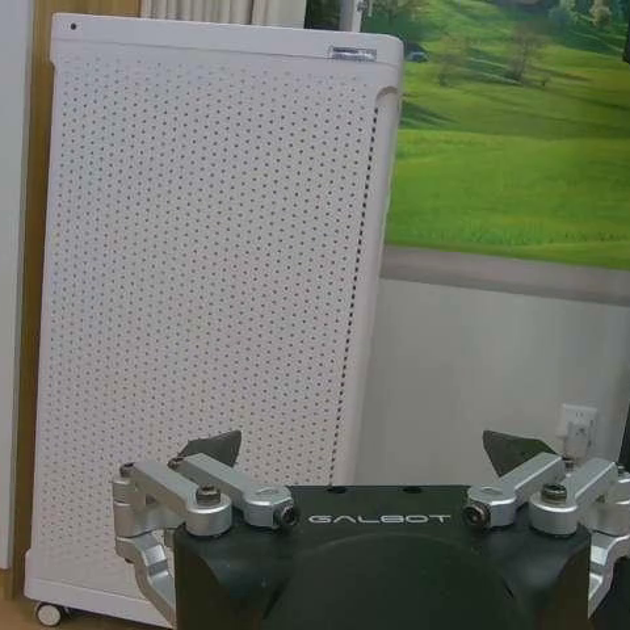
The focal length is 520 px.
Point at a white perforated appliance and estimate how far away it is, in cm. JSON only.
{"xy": [209, 302], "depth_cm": 82.4}
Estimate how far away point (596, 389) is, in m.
1.26
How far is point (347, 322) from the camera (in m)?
0.80
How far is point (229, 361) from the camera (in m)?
0.83
